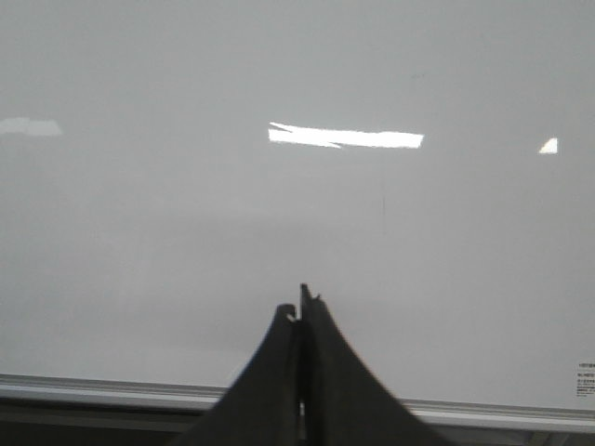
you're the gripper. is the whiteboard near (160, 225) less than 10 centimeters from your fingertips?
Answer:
no
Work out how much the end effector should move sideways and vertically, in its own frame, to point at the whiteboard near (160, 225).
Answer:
10.9 centimeters left, 6.3 centimeters down
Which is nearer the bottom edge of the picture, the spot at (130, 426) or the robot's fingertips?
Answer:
the spot at (130, 426)
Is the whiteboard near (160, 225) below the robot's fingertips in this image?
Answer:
no
